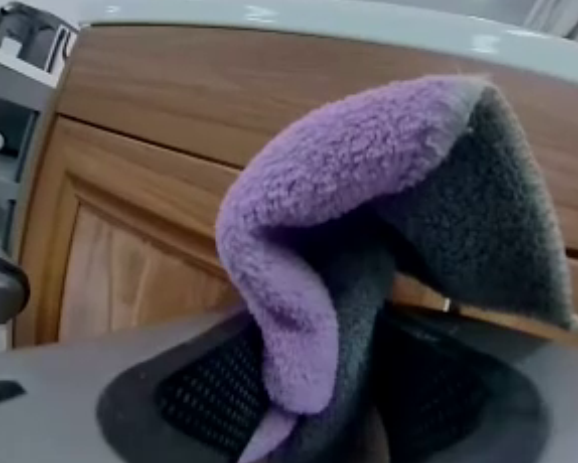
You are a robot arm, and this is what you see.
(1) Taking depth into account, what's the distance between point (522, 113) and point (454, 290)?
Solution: The distance is about 8 cm.
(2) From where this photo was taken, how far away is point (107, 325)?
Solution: Close to 18 cm.
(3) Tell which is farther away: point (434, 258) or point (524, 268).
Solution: The farther one is point (434, 258).
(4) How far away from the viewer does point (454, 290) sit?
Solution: It's about 9 cm away.
